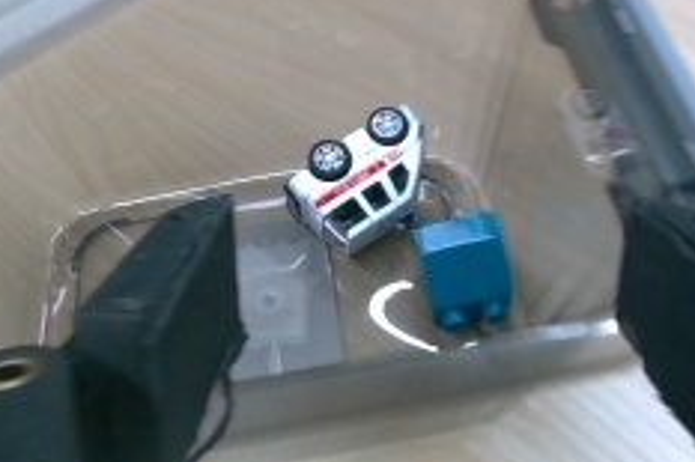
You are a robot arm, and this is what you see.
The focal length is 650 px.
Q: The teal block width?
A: roughly 3.3 cm
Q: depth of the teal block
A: roughly 24.6 cm
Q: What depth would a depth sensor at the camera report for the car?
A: roughly 25.3 cm
